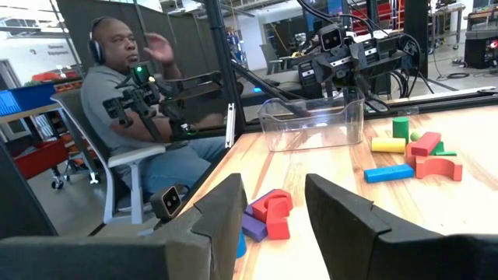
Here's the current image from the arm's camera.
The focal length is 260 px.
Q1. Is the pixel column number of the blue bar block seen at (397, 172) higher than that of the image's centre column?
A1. yes

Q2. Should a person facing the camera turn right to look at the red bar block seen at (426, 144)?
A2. no

